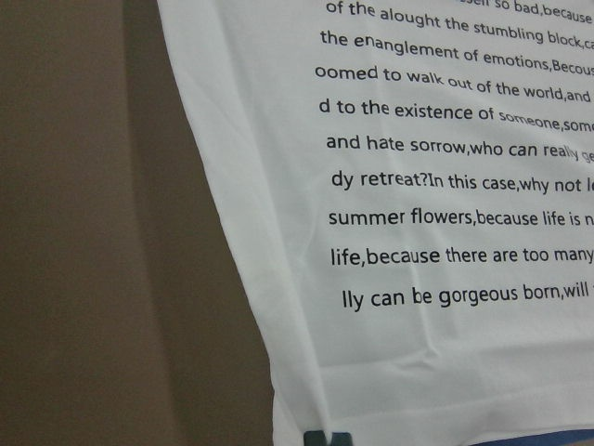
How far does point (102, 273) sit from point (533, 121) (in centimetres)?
27.6

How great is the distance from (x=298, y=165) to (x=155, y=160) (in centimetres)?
7.6

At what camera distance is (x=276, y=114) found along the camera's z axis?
0.244 meters

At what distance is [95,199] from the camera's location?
212 mm

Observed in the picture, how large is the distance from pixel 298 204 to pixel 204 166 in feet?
0.176

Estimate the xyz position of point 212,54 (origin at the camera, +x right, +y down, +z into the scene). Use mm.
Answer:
(-47, -95, 239)

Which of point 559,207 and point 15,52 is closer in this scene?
point 15,52

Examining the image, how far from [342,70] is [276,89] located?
0.045m

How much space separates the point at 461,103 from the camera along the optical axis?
0.271 m

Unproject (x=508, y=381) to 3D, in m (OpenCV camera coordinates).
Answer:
(0.115, 0.085, 0.236)

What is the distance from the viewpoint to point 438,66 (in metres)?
0.276

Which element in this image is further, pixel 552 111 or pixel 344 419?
pixel 552 111

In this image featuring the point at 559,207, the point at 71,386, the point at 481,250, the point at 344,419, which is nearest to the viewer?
the point at 71,386

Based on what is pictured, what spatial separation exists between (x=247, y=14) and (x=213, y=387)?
20.7 centimetres

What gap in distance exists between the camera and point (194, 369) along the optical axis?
0.673ft

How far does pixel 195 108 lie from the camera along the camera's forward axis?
0.227 m

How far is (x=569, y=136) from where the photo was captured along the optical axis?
0.944ft

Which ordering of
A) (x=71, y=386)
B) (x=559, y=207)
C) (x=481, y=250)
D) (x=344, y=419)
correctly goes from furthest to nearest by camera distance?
(x=559, y=207) > (x=481, y=250) > (x=344, y=419) > (x=71, y=386)

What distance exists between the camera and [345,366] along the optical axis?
220 millimetres

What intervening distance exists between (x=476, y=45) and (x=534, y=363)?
0.203 metres

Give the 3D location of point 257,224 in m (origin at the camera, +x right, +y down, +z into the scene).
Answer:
(-0.019, -0.001, 0.201)

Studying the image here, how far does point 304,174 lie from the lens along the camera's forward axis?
0.785ft

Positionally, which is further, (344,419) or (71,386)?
(344,419)
